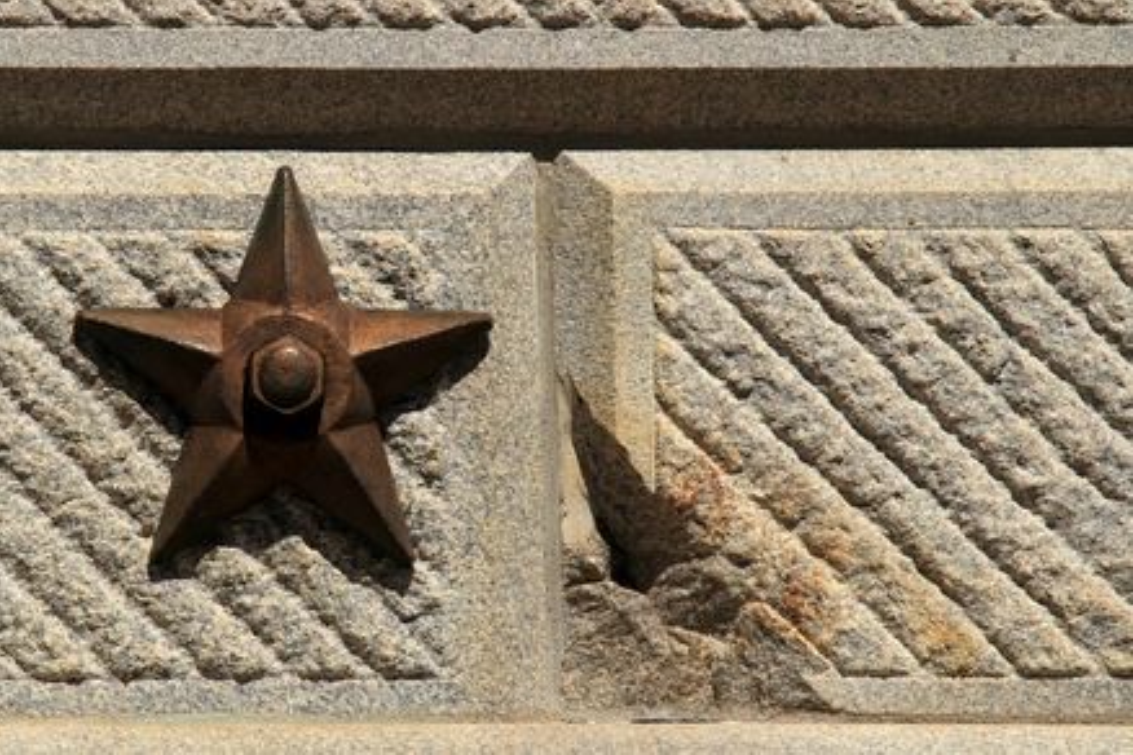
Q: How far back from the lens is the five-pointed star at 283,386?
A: 1.85 m
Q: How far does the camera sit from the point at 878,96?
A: 1.96 m
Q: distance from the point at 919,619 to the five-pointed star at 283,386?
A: 0.47 m
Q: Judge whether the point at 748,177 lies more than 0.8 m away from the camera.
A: yes
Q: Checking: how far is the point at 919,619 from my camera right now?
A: 1.92 m
